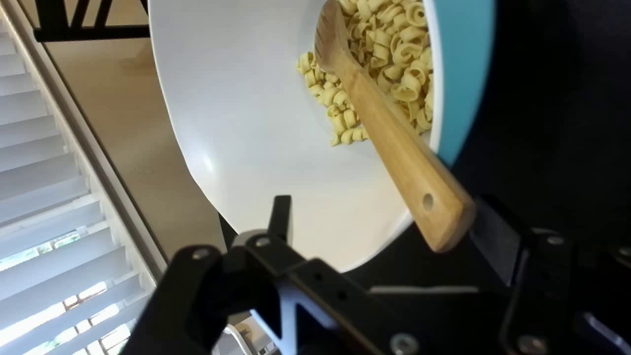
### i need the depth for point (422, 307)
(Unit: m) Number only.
0.090

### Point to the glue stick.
no glue stick in view

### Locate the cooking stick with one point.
(389, 133)

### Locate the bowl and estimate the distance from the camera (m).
(236, 113), 0.384 meters

